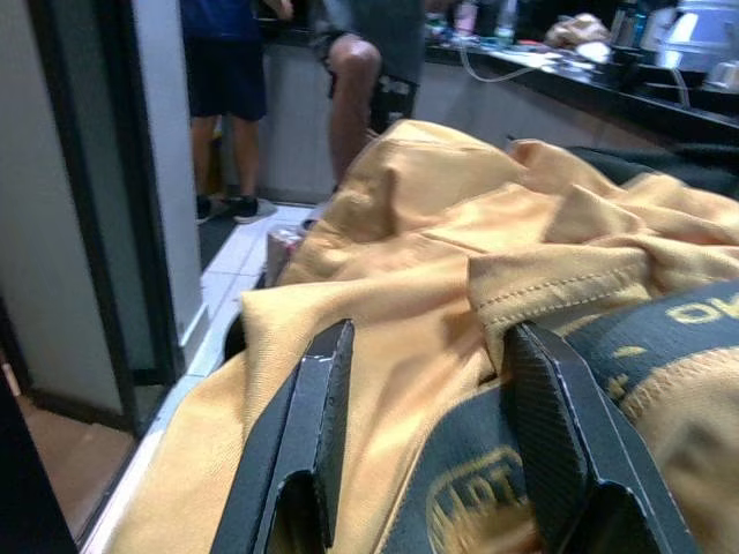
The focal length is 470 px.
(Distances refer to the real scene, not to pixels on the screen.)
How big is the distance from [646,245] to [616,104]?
895 millimetres

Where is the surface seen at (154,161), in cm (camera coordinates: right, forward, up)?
(-43.9, 93.6, 22.8)

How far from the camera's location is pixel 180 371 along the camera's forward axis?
3.757 ft

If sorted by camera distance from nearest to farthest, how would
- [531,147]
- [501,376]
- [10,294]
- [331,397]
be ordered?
[331,397]
[501,376]
[531,147]
[10,294]

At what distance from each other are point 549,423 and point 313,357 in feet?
0.142

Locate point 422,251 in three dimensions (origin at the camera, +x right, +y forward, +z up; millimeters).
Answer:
(16, 162, 8)

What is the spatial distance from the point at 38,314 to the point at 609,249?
1026 millimetres

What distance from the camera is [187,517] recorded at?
9.5 cm

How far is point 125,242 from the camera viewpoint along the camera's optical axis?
0.918 metres

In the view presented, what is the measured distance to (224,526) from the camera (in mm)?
61

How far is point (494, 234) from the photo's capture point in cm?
16.4

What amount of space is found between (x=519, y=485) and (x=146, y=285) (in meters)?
1.046

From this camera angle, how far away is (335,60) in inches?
41.03

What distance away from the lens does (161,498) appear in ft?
0.329

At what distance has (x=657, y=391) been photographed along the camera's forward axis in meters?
0.088

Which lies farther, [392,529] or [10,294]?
[10,294]

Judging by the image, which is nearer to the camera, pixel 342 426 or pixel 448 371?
pixel 342 426

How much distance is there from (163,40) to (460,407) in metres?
1.061

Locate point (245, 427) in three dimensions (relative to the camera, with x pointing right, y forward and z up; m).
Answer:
(-0.030, 0.110, -0.035)

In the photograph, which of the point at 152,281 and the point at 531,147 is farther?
the point at 152,281

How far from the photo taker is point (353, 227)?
0.215 meters

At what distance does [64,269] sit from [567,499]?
0.962m

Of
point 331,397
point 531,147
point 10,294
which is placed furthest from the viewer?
point 10,294
